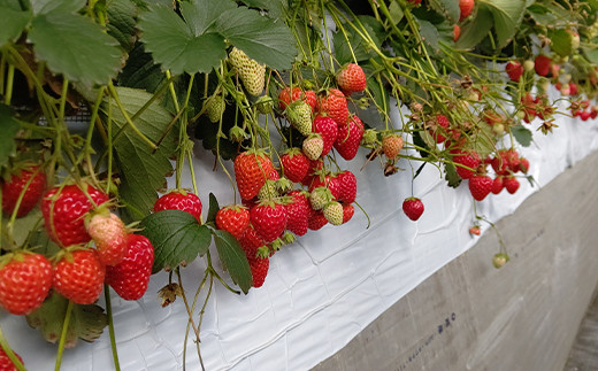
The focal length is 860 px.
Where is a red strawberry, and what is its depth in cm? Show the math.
Pixel: (69, 213)
Opposite edges: (53, 240), (86, 184)
Apparent span = √((86 − 53)² + (240 − 184)²) = 65 px
Real span ≈ 3.6 cm
Depth = focal length × real span / apparent span = 860 × 3.6 / 65 = 47.6 cm
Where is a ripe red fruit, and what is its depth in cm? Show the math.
Pixel: (132, 269)
Opposite edges: (122, 298), (144, 236)
Apparent span = √((144 − 122)² + (298 − 236)²) = 66 px
Real span ≈ 3.9 cm
Depth = focal length × real span / apparent span = 860 × 3.9 / 66 = 50.8 cm
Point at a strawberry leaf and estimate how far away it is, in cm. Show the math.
Pixel: (139, 153)
Opposite edges: (139, 90), (143, 216)
Apparent span = √((143 − 139)² + (216 − 90)²) = 126 px
Real span ≈ 8.6 cm
Depth = focal length × real span / apparent span = 860 × 8.6 / 126 = 58.7 cm
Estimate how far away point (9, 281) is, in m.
0.446
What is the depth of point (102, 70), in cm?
45.2
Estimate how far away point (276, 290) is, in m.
0.777
